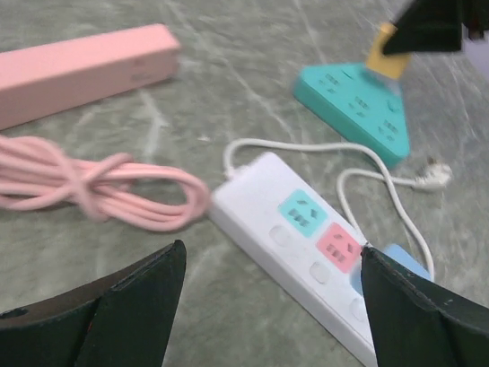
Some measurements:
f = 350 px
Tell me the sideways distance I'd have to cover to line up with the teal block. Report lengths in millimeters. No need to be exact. 85 millimeters to the right.
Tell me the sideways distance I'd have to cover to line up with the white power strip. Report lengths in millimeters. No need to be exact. 21 millimeters to the right.
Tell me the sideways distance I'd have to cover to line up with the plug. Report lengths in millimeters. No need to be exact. 113 millimeters to the right.
